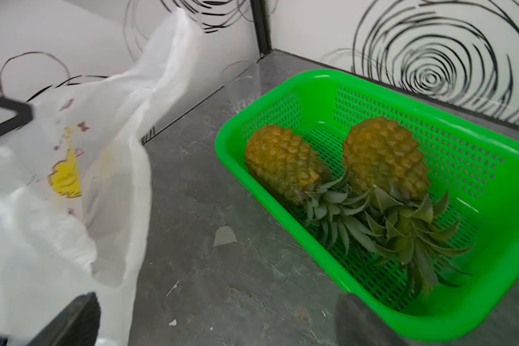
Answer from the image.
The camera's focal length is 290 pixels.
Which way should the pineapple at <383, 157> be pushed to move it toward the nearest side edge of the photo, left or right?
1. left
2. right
2. right
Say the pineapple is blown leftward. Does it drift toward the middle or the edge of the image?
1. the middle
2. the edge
1. the middle
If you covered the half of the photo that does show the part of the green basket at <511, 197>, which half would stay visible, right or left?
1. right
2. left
2. left
